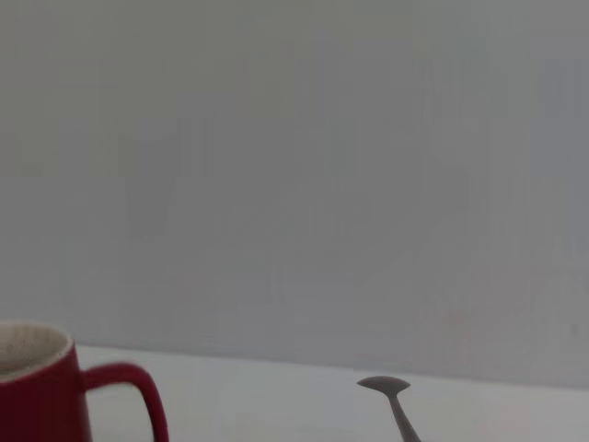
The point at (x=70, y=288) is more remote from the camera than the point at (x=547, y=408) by 73 mm.
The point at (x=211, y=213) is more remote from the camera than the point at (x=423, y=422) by 71 mm.
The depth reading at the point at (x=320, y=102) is 410 mm.
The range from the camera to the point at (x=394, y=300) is 436 mm.
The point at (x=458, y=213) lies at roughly 416 mm from the camera.
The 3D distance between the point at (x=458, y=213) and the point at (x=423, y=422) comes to 151 mm.
